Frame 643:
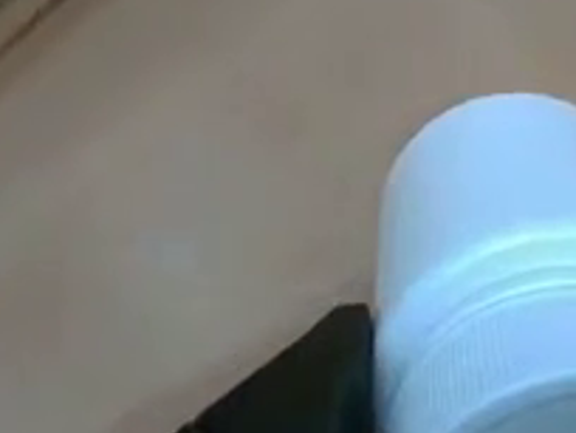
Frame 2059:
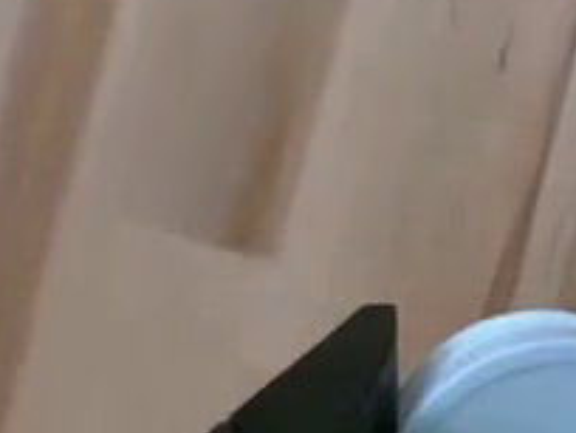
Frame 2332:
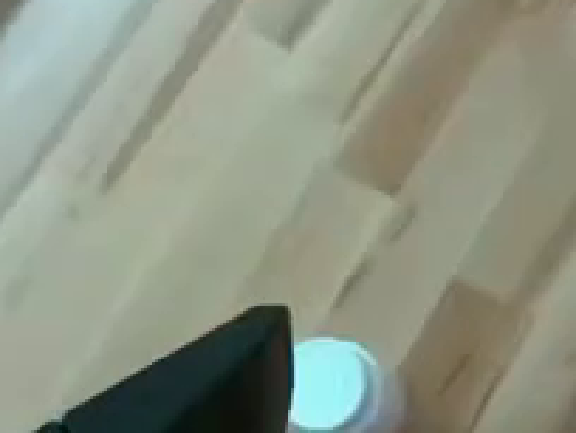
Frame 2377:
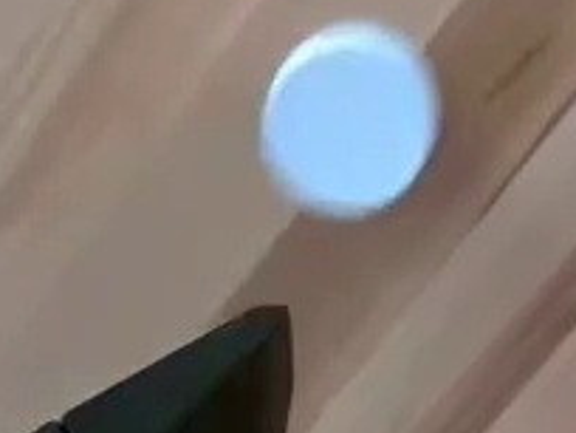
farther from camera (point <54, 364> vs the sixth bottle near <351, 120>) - point <54, 364>
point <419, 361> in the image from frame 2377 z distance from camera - 27.8cm
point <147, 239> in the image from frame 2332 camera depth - 47.9cm
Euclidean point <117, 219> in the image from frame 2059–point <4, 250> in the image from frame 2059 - 2.3cm
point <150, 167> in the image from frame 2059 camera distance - 18.8cm
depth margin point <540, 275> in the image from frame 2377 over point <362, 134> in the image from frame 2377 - 7.3cm
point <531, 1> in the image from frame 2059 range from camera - 17.6cm
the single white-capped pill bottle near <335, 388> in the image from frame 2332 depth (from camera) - 35.2cm
